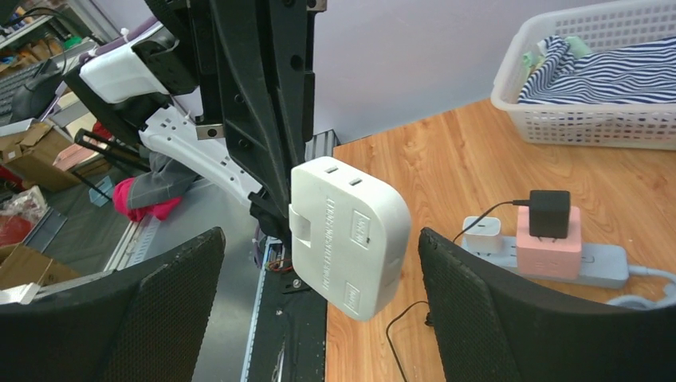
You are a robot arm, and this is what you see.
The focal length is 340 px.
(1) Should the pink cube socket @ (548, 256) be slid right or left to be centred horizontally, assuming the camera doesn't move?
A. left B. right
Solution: A. left
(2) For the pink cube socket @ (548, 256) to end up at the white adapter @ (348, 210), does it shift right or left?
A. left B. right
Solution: A. left
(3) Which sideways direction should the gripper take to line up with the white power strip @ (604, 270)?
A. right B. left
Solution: A. right
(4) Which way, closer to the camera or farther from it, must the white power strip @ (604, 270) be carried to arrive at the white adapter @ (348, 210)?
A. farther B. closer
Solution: B. closer
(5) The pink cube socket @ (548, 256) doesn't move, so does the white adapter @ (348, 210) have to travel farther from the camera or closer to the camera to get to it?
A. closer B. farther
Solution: B. farther
